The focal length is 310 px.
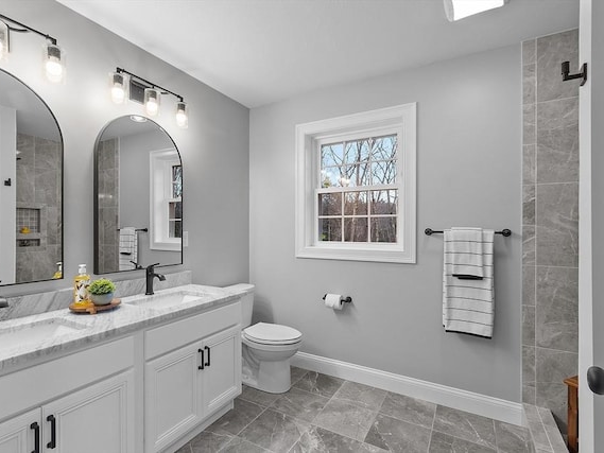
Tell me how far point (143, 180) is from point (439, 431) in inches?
103

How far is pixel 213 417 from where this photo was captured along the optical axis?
208cm

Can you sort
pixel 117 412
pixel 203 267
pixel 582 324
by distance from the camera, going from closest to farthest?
1. pixel 582 324
2. pixel 117 412
3. pixel 203 267

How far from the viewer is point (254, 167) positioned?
3.23 m

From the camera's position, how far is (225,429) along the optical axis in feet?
6.61

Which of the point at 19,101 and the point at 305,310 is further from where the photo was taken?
the point at 305,310

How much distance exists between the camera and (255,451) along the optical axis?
71.5 inches

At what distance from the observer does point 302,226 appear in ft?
9.72

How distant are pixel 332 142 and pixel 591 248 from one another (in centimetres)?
245

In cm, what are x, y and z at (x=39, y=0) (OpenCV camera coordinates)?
(-140, -121, 161)

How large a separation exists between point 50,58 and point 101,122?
0.40 meters

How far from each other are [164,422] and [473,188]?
2488mm

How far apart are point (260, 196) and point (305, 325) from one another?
135 centimetres

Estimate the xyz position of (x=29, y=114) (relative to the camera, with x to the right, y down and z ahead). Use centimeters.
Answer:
(-142, -59, 157)

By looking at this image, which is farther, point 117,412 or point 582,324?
point 117,412

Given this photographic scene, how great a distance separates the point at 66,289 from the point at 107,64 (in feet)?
4.64

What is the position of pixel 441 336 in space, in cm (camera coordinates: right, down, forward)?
(105, 84, 241)

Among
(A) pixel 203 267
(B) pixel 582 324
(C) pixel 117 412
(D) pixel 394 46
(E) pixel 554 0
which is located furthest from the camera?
(A) pixel 203 267

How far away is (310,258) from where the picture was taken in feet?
9.60

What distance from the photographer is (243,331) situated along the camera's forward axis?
258 cm

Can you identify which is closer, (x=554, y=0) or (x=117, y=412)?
(x=117, y=412)

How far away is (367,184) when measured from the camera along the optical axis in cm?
286

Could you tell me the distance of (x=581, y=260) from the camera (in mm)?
854
